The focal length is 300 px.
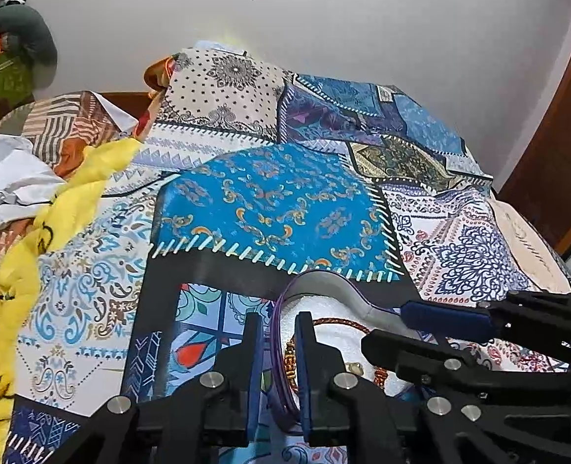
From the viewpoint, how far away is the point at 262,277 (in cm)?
21.4

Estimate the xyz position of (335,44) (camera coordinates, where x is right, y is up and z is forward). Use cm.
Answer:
(24.0, 90.3, 123.8)

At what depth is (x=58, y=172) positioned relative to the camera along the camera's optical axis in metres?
0.564

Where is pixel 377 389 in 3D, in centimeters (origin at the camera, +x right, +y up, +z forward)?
(2.5, -4.2, 7.1)

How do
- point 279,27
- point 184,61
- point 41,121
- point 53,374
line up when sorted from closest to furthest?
point 53,374, point 184,61, point 41,121, point 279,27

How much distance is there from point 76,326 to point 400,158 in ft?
1.647

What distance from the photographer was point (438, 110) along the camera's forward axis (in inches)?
60.13

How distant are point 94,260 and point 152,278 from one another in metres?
0.051

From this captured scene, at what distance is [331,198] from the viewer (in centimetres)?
30.0

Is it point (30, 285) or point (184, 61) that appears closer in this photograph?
point (30, 285)

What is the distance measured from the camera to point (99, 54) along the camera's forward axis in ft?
3.488

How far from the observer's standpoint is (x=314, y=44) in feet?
4.048

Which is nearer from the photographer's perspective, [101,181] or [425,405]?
[425,405]

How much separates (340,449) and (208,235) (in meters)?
0.170

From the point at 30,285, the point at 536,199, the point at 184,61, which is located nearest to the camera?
the point at 30,285

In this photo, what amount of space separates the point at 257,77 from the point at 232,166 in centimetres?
35.0

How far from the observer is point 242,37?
1170mm

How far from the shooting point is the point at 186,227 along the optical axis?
0.221 meters

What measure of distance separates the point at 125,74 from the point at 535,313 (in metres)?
1.614

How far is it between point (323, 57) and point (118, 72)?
0.997 m

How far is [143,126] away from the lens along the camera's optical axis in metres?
0.542

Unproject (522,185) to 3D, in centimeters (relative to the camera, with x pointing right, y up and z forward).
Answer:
(171.1, 35.9, 167.6)

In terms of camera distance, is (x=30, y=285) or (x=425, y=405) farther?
(x=30, y=285)
